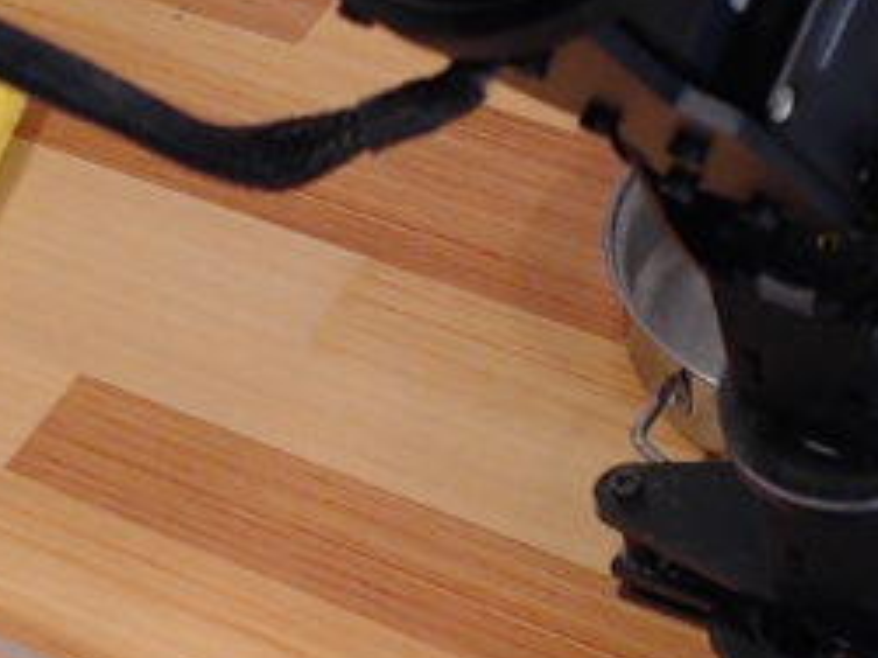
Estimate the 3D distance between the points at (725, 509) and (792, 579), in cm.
2.5
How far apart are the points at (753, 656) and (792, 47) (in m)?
0.153
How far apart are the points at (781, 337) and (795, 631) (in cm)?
8.7
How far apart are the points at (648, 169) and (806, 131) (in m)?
0.049
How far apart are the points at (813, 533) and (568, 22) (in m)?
0.145
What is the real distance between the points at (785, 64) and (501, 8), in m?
0.046
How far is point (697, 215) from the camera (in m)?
0.294
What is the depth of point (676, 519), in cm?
35.6
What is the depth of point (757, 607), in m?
0.356
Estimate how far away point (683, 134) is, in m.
0.237
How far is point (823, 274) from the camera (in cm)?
27.9
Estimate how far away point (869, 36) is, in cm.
23.6
